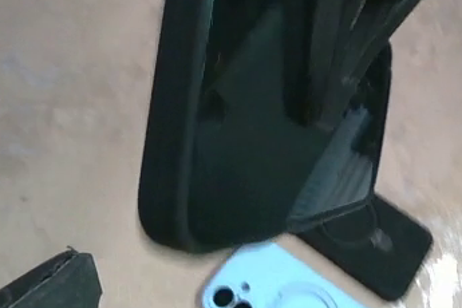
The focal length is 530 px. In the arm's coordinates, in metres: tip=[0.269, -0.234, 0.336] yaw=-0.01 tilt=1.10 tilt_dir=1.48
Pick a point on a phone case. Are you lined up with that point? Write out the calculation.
Phone case: pixel (375, 243)
Where the gripper would land if it went straight down: below the image
Offset right in the image ~ 0.115 m
Offset up in the image ~ 0.135 m
Image right, in the arm's axes = (cos(yaw), sin(yaw)) = (cos(-0.01), sin(-0.01)) = (1.000, -0.010)
Image up, in the arm's axes = (-sin(yaw), cos(yaw)) = (0.010, 1.000)
Move = offset right * image right + offset up * image up = 0.115 * (1.000, -0.010) + 0.135 * (0.010, 1.000) = (0.116, 0.134) m
Target = tip + move = (0.269, -0.234) + (0.116, 0.134) = (0.385, -0.100) m
Distance to move = sqrt(0.116**2 + 0.134**2) = 0.177 m
Lined up (within 0.02 m)? 0.177 >= 0.02, so no
